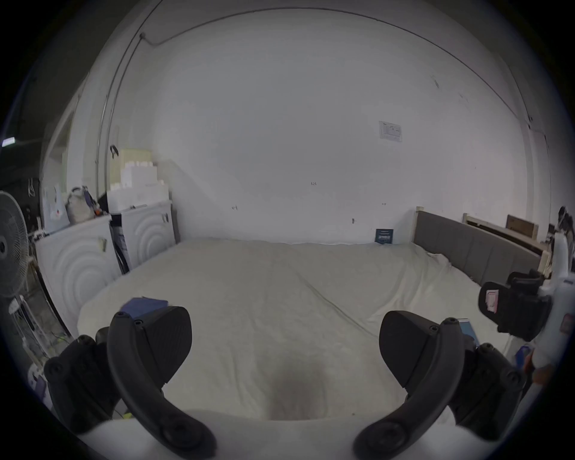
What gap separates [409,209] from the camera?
1268mm

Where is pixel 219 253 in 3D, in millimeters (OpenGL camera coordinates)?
(-452, -149, -1059)

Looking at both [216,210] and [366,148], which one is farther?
[216,210]

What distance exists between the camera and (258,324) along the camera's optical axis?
1.654 feet

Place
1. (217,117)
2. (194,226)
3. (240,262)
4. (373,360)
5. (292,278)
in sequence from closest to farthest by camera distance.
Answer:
(373,360) < (292,278) < (240,262) < (217,117) < (194,226)

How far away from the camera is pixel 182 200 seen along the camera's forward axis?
4.582 feet

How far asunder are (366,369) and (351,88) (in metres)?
1.777

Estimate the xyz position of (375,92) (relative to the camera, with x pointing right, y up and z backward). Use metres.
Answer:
(0.765, 1.209, -1.035)

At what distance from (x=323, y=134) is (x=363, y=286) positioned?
3.685 ft

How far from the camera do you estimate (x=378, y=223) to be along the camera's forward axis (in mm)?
1324

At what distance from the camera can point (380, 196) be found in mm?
1271

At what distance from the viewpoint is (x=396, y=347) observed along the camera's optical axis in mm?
58

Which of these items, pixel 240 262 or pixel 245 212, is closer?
pixel 240 262

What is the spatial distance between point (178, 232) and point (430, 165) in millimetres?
2538

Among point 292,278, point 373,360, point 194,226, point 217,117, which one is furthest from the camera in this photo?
point 194,226

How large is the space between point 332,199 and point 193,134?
1.368 meters

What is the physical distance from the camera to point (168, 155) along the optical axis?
4.258 ft

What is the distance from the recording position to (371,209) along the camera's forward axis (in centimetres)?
130.4

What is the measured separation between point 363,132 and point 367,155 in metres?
0.200

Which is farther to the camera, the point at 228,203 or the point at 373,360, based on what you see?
the point at 228,203

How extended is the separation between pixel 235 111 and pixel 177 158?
70.2cm

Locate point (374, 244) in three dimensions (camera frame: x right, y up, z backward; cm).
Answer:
(69.9, -11.0, -126.4)

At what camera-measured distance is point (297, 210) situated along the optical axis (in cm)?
134.1
